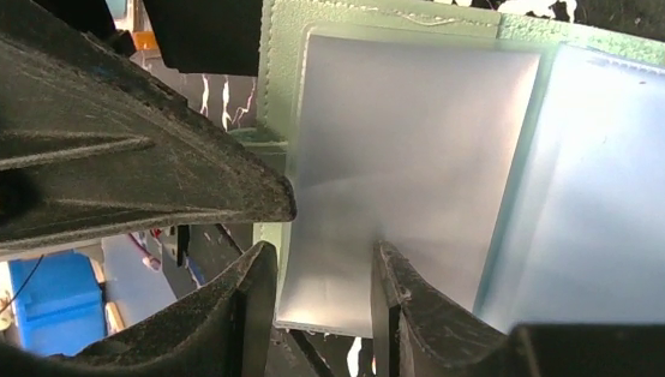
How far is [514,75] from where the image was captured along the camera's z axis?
0.433ft

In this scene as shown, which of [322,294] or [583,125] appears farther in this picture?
[322,294]

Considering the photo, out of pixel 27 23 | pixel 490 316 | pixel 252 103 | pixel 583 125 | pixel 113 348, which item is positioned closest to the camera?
pixel 113 348

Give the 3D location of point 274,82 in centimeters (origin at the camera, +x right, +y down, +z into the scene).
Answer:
(-1.5, -2.8, 13.6)

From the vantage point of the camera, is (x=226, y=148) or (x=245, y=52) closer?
(x=226, y=148)

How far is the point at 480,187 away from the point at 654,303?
0.051 meters

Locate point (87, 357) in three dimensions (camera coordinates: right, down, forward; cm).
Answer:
(-3.1, 2.1, 6.6)

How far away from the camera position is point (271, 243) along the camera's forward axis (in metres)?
0.156

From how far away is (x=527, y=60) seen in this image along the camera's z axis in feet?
0.428

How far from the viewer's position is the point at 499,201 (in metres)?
0.149

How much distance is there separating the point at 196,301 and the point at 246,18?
0.104m

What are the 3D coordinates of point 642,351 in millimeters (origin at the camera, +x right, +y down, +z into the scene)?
(20, 10, 32)

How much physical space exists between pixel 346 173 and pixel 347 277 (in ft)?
0.117

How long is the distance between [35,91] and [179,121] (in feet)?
0.105

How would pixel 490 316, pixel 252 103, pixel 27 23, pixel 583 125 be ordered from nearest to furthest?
1. pixel 27 23
2. pixel 583 125
3. pixel 490 316
4. pixel 252 103

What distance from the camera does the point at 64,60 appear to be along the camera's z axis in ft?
0.332

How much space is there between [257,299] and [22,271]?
83.6 centimetres

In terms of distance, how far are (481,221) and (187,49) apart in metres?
0.115

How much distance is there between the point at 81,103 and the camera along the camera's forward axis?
0.111m

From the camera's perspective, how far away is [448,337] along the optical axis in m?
0.076

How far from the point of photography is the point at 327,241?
155 millimetres

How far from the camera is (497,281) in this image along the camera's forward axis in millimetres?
155

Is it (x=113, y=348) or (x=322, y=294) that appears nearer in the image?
(x=113, y=348)
